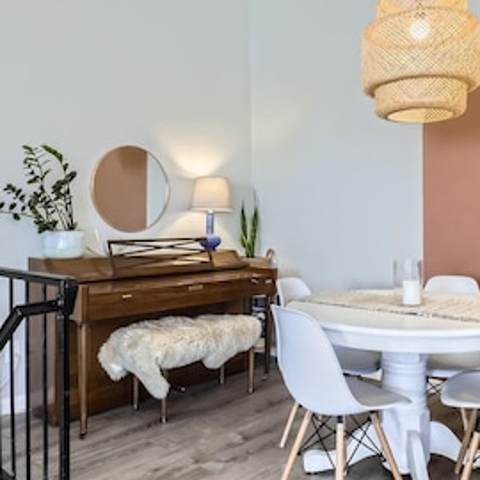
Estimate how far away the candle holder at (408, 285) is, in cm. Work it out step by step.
Opposite edges: (408, 257), (409, 306)
True span ≈ 22.2 cm
Span in pixels = √((409 − 408)² + (306 − 257)²) = 49 px
Focal length ≈ 570 px
Distance from the camera = focal length × true span ÷ span in pixels = 570 × 22.2 ÷ 49 = 258.2 cm
